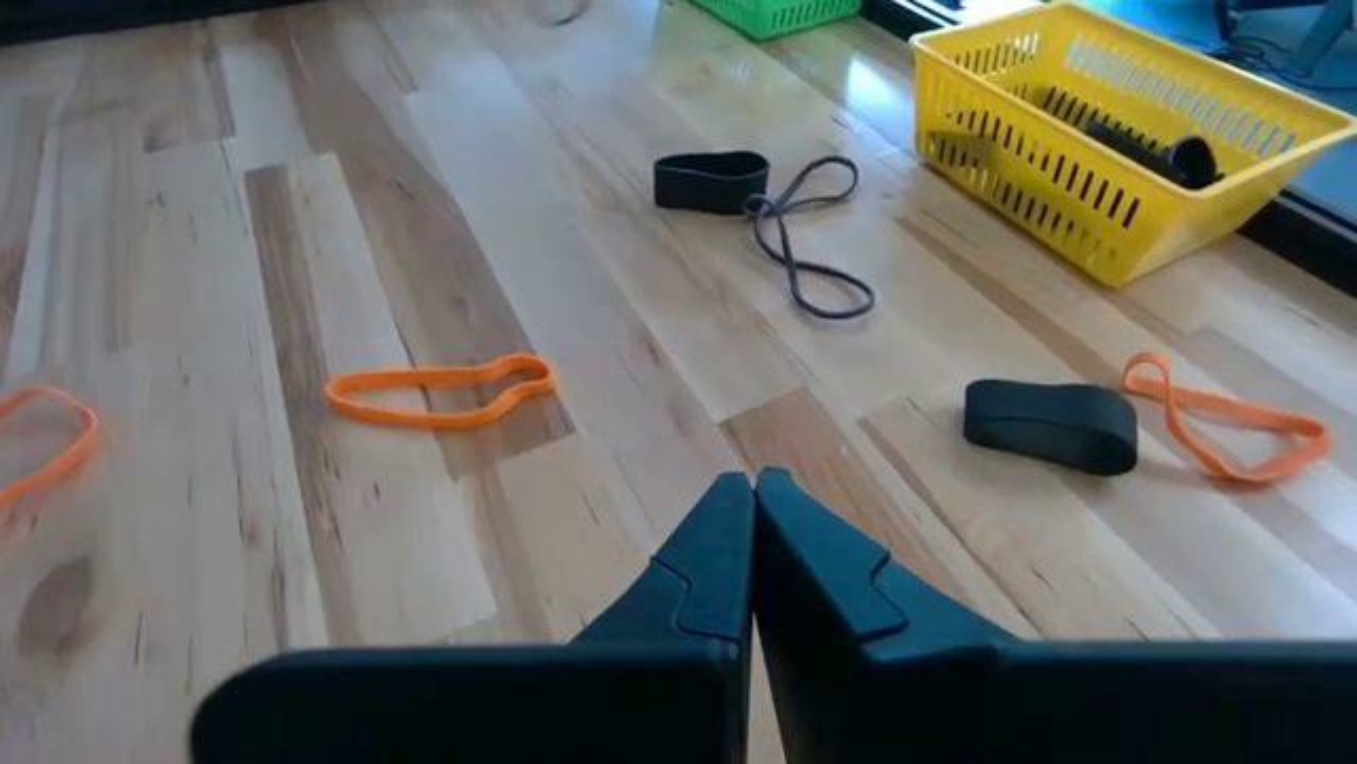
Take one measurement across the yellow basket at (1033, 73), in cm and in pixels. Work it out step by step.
Physical size: about 15.7 cm
Edges: (917, 72), (1256, 211)
Size in pixels = sqrt((1256 - 917)^2 + (211 - 72)^2) = 366 px
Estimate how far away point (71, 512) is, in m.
0.212
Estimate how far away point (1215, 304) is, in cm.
28.8
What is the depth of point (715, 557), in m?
0.074
